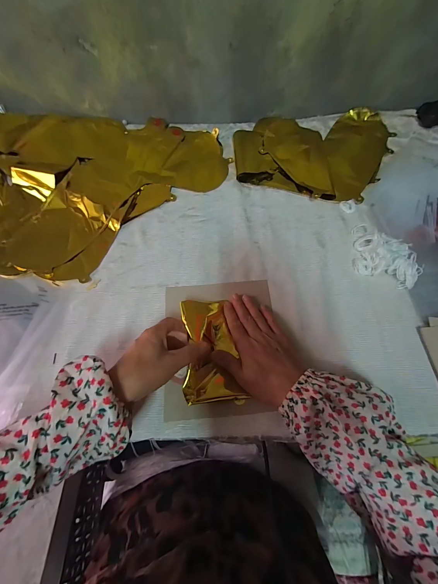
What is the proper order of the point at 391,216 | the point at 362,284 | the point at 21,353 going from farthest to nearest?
1. the point at 391,216
2. the point at 362,284
3. the point at 21,353

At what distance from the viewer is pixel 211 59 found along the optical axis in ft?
1.455

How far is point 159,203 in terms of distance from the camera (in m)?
0.469

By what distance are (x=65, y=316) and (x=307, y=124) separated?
0.601m

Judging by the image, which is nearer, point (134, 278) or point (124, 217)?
point (134, 278)

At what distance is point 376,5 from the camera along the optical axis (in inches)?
15.03

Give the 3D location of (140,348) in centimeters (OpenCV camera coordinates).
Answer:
(-8.4, 6.1, 26.6)

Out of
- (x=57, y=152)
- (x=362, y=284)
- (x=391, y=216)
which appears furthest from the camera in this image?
(x=57, y=152)

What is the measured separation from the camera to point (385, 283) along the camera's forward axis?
1.289ft

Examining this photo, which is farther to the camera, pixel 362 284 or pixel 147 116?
pixel 147 116

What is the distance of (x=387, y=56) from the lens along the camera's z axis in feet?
1.441

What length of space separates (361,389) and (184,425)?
215 millimetres

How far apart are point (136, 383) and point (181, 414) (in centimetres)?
10.1

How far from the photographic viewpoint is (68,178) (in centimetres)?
45.8

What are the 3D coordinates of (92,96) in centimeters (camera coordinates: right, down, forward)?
(-25.4, -39.1, 49.5)

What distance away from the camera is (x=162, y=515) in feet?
1.113

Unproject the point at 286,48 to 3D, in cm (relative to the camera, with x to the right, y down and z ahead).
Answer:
(11.8, -42.5, 43.1)

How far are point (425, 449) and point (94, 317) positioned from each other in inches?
44.41

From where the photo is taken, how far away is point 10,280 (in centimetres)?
39.2

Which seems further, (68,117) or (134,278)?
(68,117)

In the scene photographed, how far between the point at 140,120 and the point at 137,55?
0.112m

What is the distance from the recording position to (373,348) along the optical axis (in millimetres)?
351

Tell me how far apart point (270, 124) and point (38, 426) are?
2.028 feet
